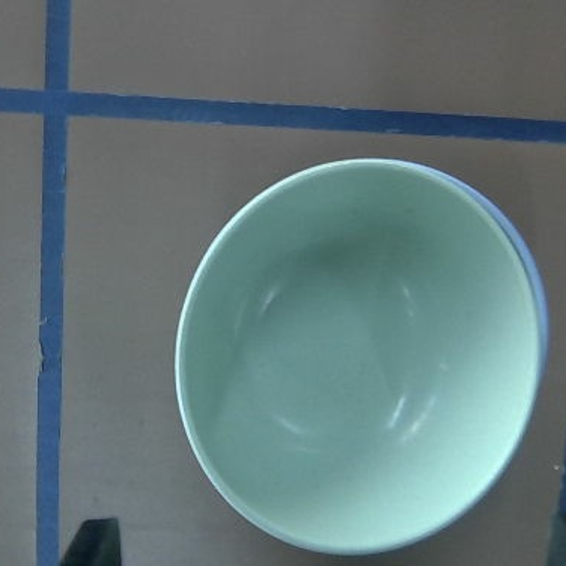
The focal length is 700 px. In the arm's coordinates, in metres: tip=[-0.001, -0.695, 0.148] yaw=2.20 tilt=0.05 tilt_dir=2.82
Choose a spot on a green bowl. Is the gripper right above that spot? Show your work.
Green bowl: at (363, 330)
Going straight down, the gripper lands at: (291, 383)
Error right in the image ≈ 0.033 m
Error up in the image ≈ 0.023 m
Image right, in the arm's axes = (cos(yaw), sin(yaw)) = (cos(2.20), sin(2.20)) = (-0.589, 0.808)
Image up, in the arm's axes = (-sin(yaw), cos(yaw)) = (-0.808, -0.589)
Move = error right × image right + error up × image up = 0.033 × (-0.589, 0.808) + 0.023 × (-0.808, -0.589) = (-0.038, 0.013) m
Goal = tip + move = (-0.001, -0.695) + (-0.038, 0.013) = (-0.039, -0.682) m
Length of the move = √((-0.038)² + 0.013²) = 0.040 m
Lined up (within 0.02 m)? 0.040 ≥ 0.02, so no
